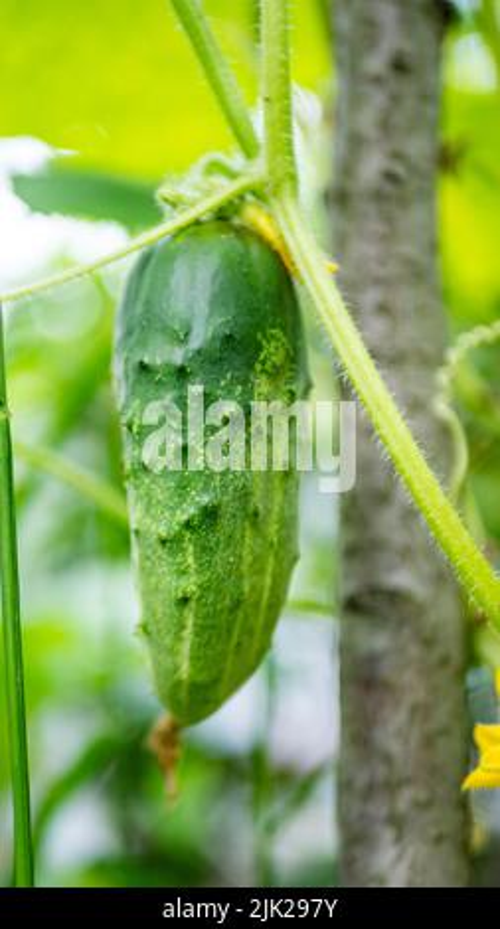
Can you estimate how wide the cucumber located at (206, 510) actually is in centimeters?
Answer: 3.6 cm
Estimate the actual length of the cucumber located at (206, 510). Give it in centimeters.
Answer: 10.3 cm
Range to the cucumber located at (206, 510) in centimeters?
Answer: 37.8 cm
